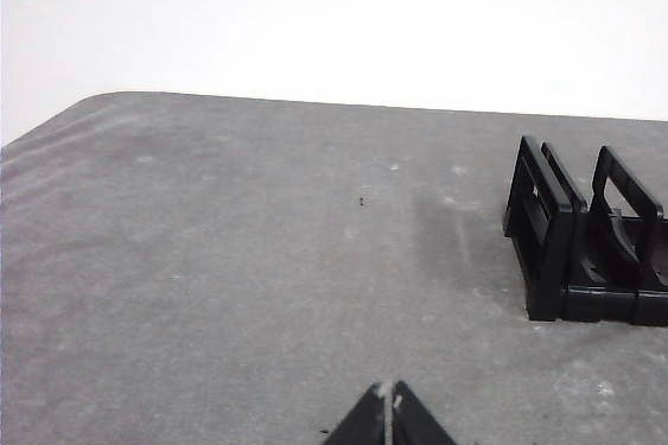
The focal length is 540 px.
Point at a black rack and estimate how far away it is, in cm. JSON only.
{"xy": [638, 283], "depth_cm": 34.1}
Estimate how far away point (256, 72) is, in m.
0.690
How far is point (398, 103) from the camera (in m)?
0.708
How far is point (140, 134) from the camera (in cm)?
57.2
